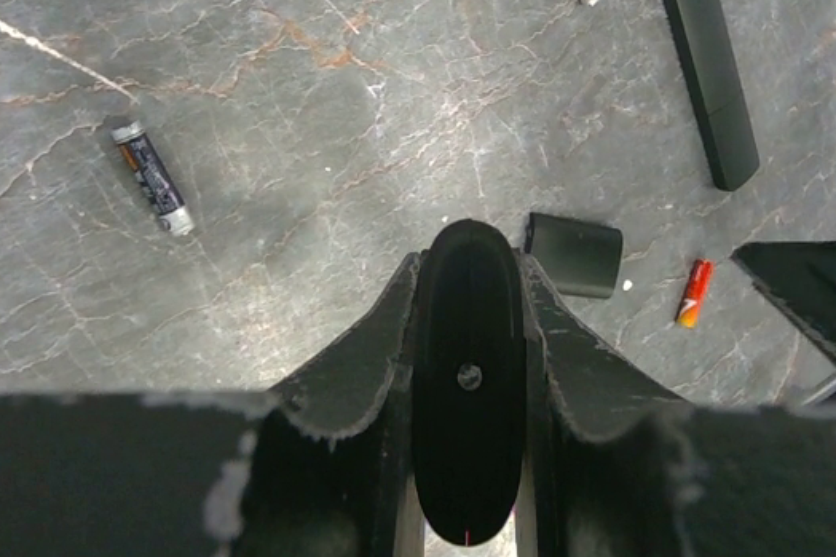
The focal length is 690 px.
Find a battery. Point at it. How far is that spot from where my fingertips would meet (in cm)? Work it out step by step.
Where the fingertips would meet: at (471, 270), depth ≈ 14.9 cm
Battery: at (130, 134), depth ≈ 22.9 cm
Ahead = object depth − fingertip depth = 22.9 − 14.9 = 8.0 cm
Right of the fingertips ≈ -11.6 cm
Down from the fingertips ≈ -3.4 cm
Total distance = √(ahead² + right² + down²) = √(8.0² + (-11.6)² + (-3.4)²) = 14.5 cm
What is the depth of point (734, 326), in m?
0.47
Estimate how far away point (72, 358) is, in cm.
23.3
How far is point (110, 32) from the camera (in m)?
0.23
